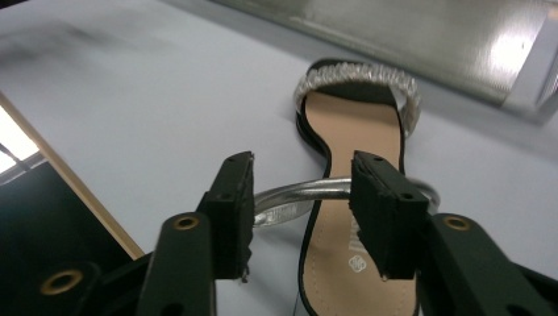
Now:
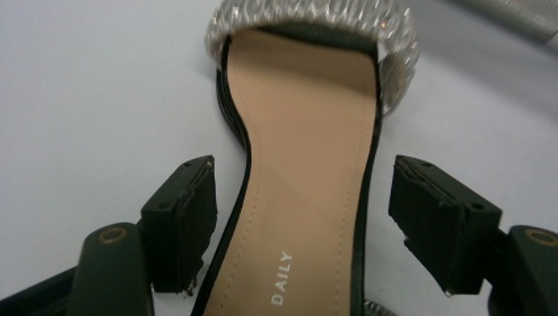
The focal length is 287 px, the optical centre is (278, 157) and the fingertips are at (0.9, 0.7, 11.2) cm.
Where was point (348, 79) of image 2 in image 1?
[381, 116]
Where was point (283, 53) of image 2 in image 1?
[341, 102]
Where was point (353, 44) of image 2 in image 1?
[381, 99]
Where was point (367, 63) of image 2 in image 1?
[391, 110]
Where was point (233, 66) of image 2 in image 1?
[309, 110]
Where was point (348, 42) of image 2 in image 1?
[378, 97]
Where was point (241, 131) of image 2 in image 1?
[320, 141]
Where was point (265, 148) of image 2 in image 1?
[338, 152]
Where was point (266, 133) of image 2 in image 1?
[337, 141]
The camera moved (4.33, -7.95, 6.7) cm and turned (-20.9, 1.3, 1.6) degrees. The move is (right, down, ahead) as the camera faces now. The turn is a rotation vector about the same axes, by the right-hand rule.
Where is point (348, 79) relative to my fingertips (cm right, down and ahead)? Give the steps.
Match in image 1: (381, 116)
Lens distortion: small
Without the rotation = (381, 116) rotated by (20.9, -1.3, -1.6) degrees = (384, -5)
Shift in y = -5 − 79 = -84 px
Pixels from centre = -5 − 157 = -162 px
Depth = (focal length × move down − pixels from centre × move ahead) ÷ shift = (287 × (-7.95) − (-162) × 6.7) ÷ (-84) = (-2281.65 − (-1085.4)) ÷ (-84) = -1196.25 ÷ (-84) = 14.2 cm
Right of the camera = (x − centre x) × depth ÷ focal length = (348 − 278) × 14.2 ÷ 287 = 3.5 cm
Down from the camera = (y − centre y) × depth ÷ focal length = (79 − 157) × 14.2 ÷ 287 = -3.9 cm
From the fingertips = (right, down, depth) − fingertips = (3.5, -3.9, 14.2) − (0.9, 0.7, 11.2) = (2.6, -4.6, 3.0) cm
Between the fingers? no
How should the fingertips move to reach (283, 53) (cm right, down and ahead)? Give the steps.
Match in image 1: (341, 102)
Lens distortion: small
Without the rotation = (341, 102) rotated by (20.9, -1.3, -1.6) degrees = (340, -22)
Shift in y = -22 − 53 = -75 px
Pixels from centre = -22 − 157 = -179 px
Depth = (focal length × move down − pixels from centre × move ahead) ÷ shift = (287 × (-7.95) − (-179) × 6.7) ÷ (-75) = (-2281.65 − (-1199.3)) ÷ (-75) = -1082.35 ÷ (-75) = 14.4 cm
Right of the camera = (x − centre x) × depth ÷ focal length = (283 − 278) × 14.4 ÷ 287 = 0.3 cm
Down from the camera = (y − centre y) × depth ÷ focal length = (53 − 157) × 14.4 ÷ 287 = -5.2 cm
From the fingertips = (right, down, depth) − fingertips = (0.3, -5.2, 14.4) − (0.9, 0.7, 11.2) = (-0.6, -5.9, 3.2) cm
Between the fingers? no
